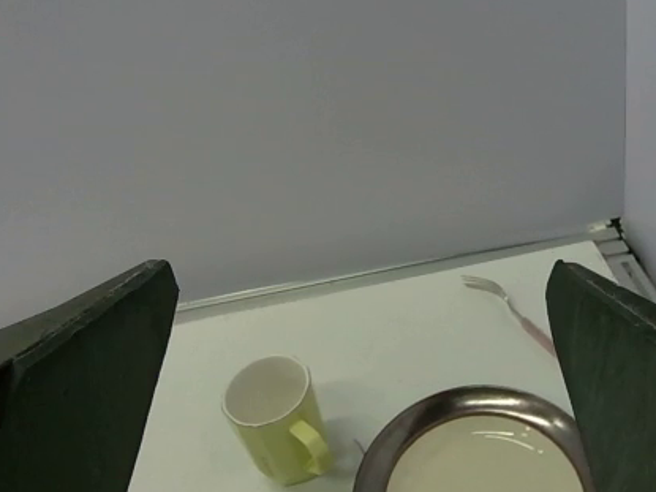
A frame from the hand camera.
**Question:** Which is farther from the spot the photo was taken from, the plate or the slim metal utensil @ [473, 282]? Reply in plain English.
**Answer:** The slim metal utensil lies farther out.

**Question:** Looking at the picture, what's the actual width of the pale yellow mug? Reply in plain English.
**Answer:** Approximately 7.4 cm.

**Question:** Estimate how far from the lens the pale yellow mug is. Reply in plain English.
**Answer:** I'd say 56.3 cm.

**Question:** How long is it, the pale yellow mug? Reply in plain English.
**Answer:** Looks like 11.8 cm.

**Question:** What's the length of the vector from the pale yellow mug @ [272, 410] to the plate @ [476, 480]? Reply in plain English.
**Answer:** Best guess: 19.6 cm.

